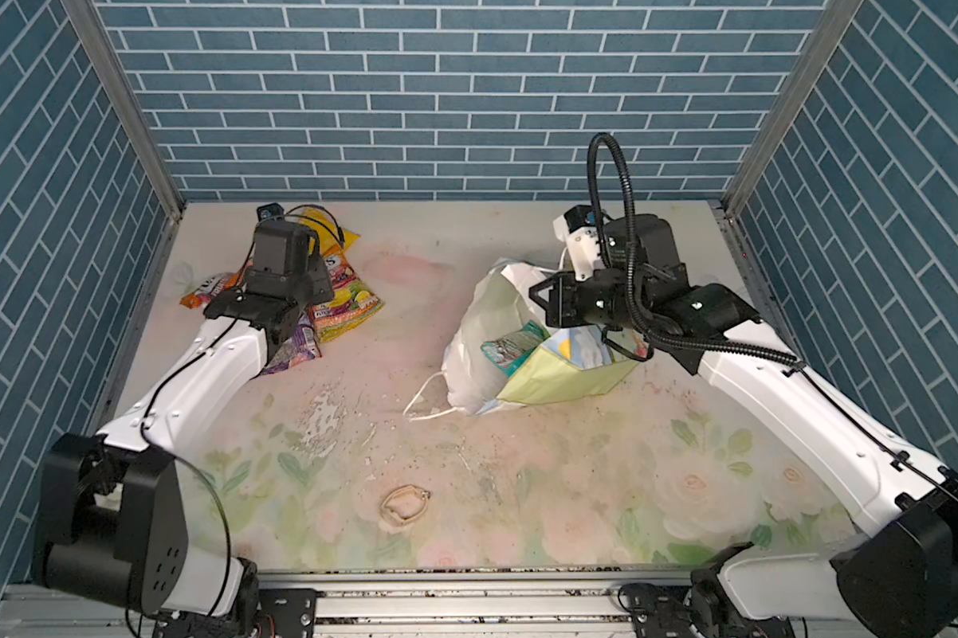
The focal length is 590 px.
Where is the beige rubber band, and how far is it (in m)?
(392, 519), 0.820 m
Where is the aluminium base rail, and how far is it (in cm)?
(397, 613), 76.9 cm
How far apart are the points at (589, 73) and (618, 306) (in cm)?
56.4
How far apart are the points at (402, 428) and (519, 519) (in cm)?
21.9
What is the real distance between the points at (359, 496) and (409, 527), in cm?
8.7
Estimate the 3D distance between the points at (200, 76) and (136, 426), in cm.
77.4
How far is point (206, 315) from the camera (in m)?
0.619
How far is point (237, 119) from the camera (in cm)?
112.4
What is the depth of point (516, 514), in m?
0.844
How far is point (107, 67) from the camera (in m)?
1.014
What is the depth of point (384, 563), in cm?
80.2
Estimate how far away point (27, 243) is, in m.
0.832
